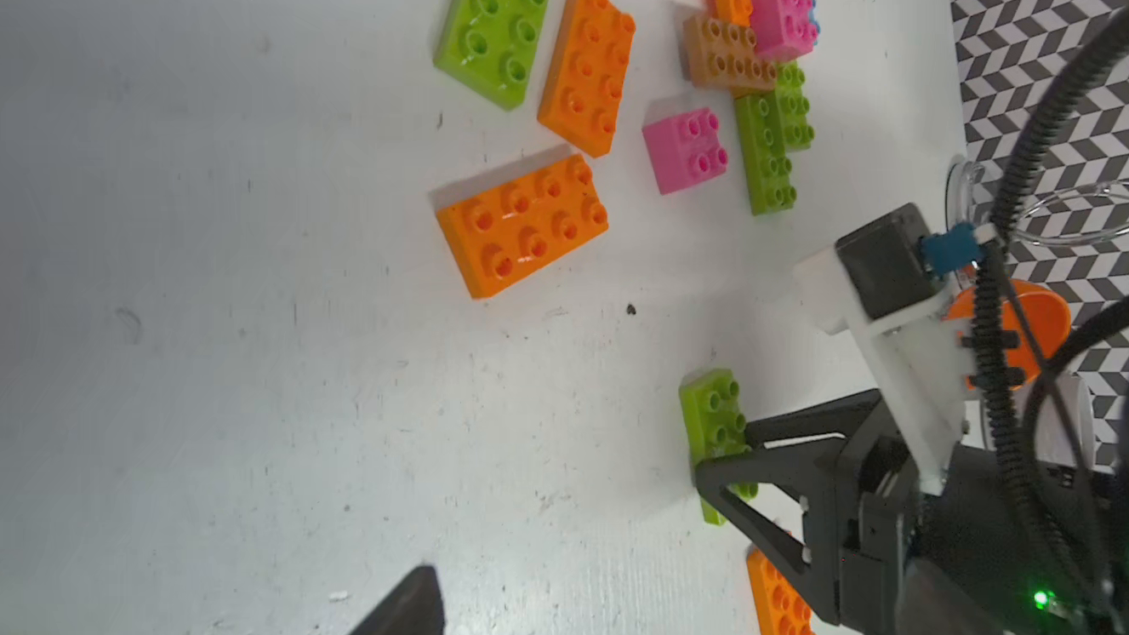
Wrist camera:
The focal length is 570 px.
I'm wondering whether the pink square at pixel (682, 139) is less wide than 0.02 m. no
